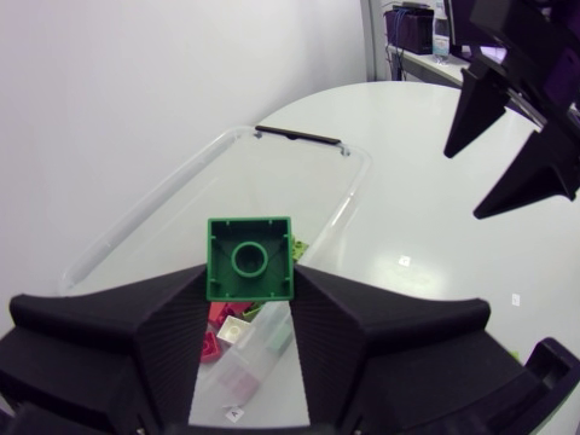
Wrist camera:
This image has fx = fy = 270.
Input: I want to know how far the spot at x=38, y=336 is from the camera. A rough figure will do.
Output: Close to 3 centimeters.
Input: Tell me the distance from the viewpoint to the spot at x=185, y=415. A rough figure will do.
Output: Roughly 7 centimeters from the viewpoint.
Input: Tell me how far into the scene the spot at x=244, y=41 sits, measured from the camera. A rough figure will do.
Output: Depth: 59 centimeters.
Input: What depth would a depth sensor at the camera report for the spot at x=169, y=168? A rough figure will do.
Output: 53 centimeters from the camera.
Input: Estimate depth: the spot at x=227, y=128. A rough figure will do.
Output: Roughly 64 centimeters from the viewpoint.
Input: how far away is the spot at x=273, y=364 from the camera in this shot
A rough figure will do.
Output: Somewhere near 28 centimeters.
Input: what depth is the spot at x=170, y=103 at
A rough figure will do.
Output: About 48 centimeters from the camera.
